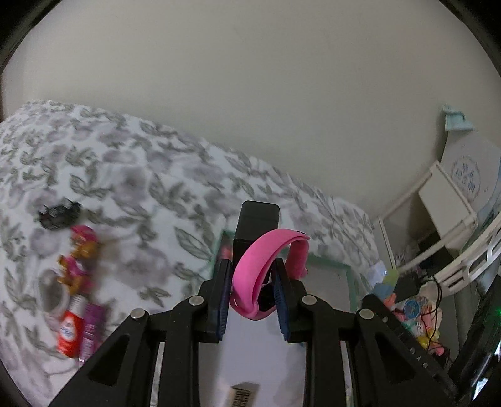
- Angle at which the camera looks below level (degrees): 44
